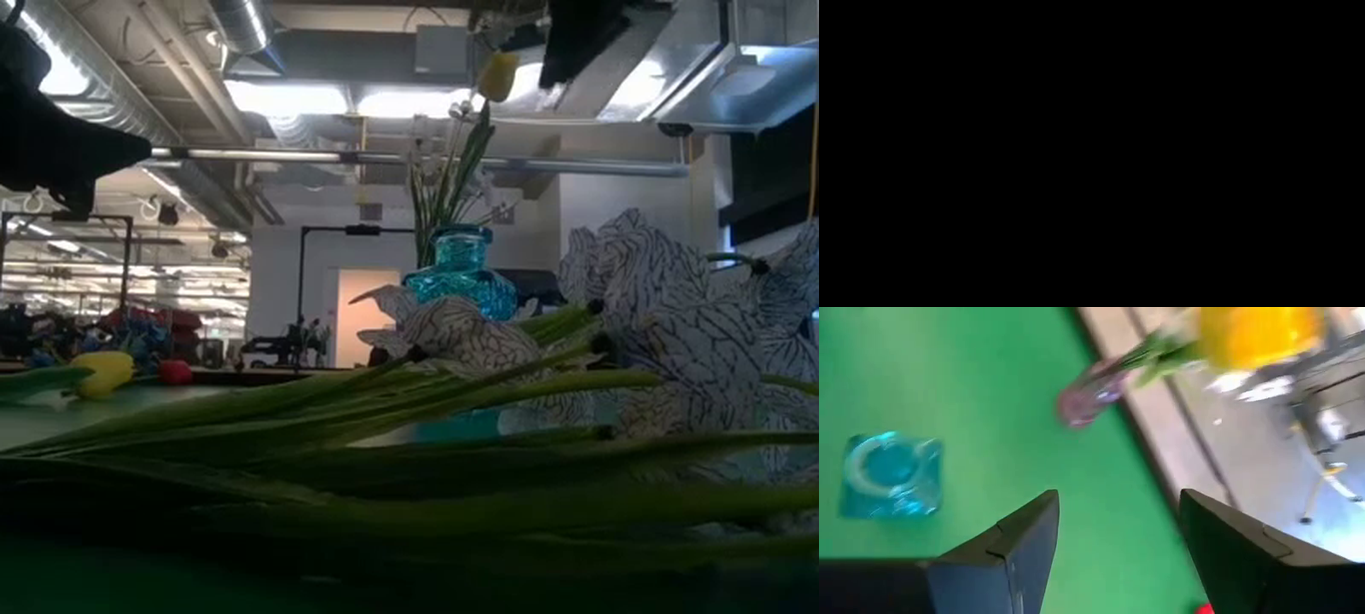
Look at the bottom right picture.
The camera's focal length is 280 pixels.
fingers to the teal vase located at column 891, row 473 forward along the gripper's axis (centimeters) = 9.4
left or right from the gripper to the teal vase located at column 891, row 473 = left
